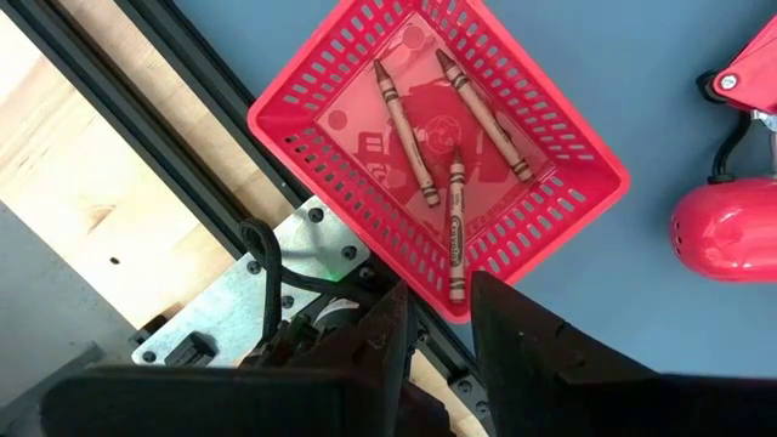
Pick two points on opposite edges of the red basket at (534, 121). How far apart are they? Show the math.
True size ~ 15.1 cm
Edge pixels: (322, 23), (551, 252)
Size in pixels = sqrt((551 - 322)**2 + (252 - 23)**2) = 324 px
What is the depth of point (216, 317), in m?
0.26
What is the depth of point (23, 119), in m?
0.25
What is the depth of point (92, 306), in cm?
30.1
